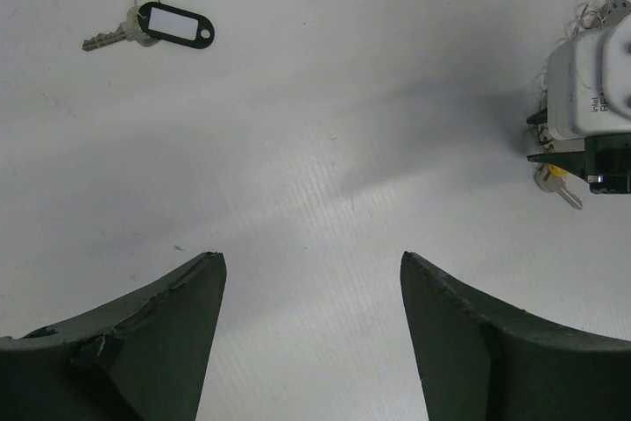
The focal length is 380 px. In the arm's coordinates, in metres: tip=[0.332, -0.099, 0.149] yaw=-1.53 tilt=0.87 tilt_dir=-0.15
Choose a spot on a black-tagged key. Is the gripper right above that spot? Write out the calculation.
Black-tagged key: pixel (173, 25)
Where the gripper would land: (274, 233)
Gap right in the image ≈ -0.067 m
Gap up in the image ≈ 0.139 m
Image right, in the arm's axes = (cos(yaw), sin(yaw)) = (cos(-1.53), sin(-1.53)) = (0.041, -0.999)
Image up, in the arm's axes = (-sin(yaw), cos(yaw)) = (0.999, 0.041)
Move = gap right · image right + gap up · image up = -0.067 · (0.041, -0.999) + 0.139 · (0.999, 0.041) = (0.136, 0.073) m
Goal = tip + move = (0.332, -0.099) + (0.136, 0.073) = (0.468, -0.026) m
Length of the move = √(0.136² + 0.073²) = 0.154 m
Lined up (within 0.02 m)? 0.154 ≥ 0.02, so no
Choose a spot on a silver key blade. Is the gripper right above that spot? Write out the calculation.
Silver key blade: pixel (109, 39)
Where the gripper would land: (274, 233)
Gap right in the image ≈ -0.108 m
Gap up in the image ≈ 0.129 m
Image right, in the arm's axes = (cos(yaw), sin(yaw)) = (cos(-1.53), sin(-1.53)) = (0.041, -0.999)
Image up, in the arm's axes = (-sin(yaw), cos(yaw)) = (0.999, 0.041)
Move = gap right · image right + gap up · image up = -0.108 · (0.041, -0.999) + 0.129 · (0.999, 0.041) = (0.124, 0.113) m
Goal = tip + move = (0.332, -0.099) + (0.124, 0.113) = (0.456, 0.014) m
Length of the move = √(0.124² + 0.113²) = 0.168 m
Lined up (within 0.02 m)? 0.168 ≥ 0.02, so no
